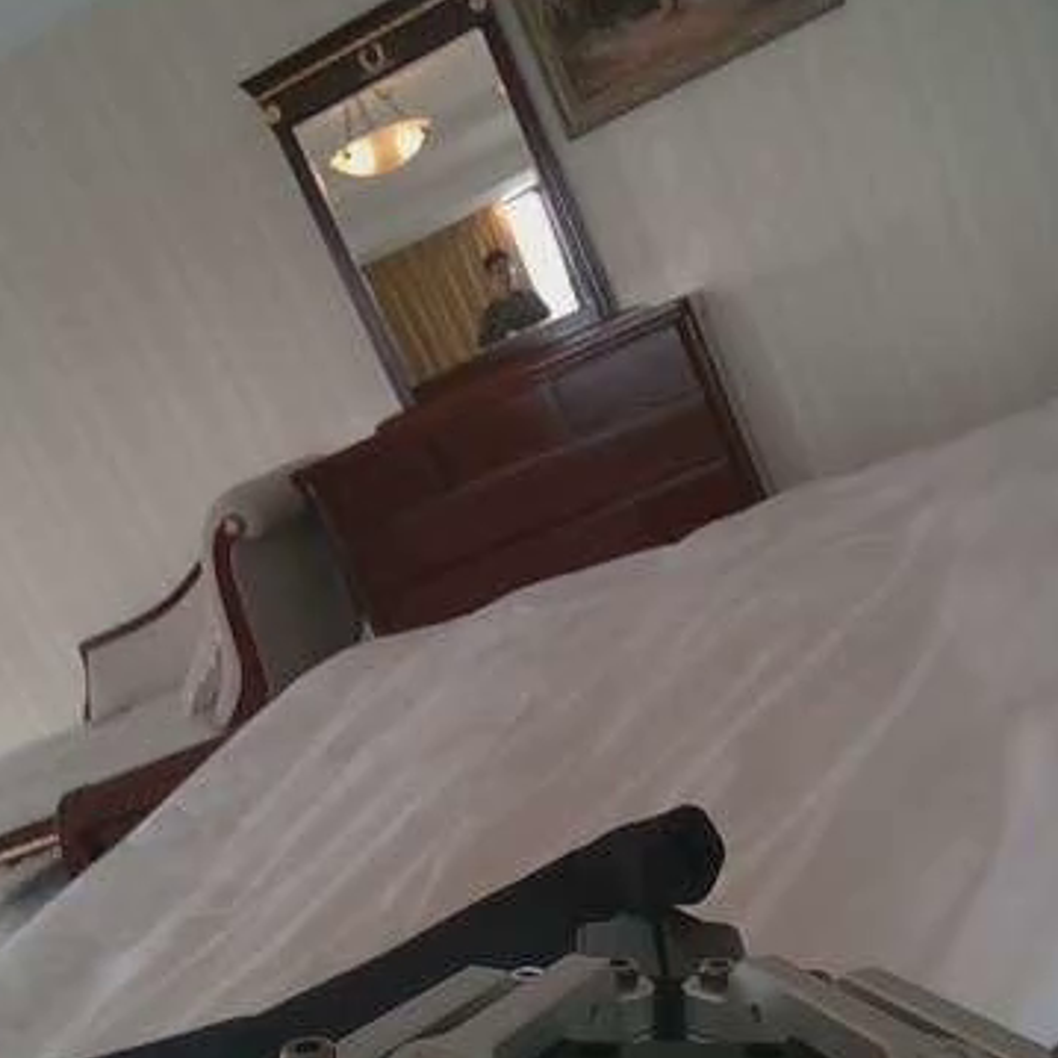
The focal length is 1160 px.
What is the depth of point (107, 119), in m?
3.352
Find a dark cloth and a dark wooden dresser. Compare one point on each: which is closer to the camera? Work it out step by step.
Dark cloth: pixel (514, 313), depth ~ 337.1 cm
Dark wooden dresser: pixel (587, 449), depth ~ 301.7 cm
Comparison: 301.7 < 337.1
Closer: dark wooden dresser
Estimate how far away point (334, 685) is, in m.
1.479
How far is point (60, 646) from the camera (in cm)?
397.5
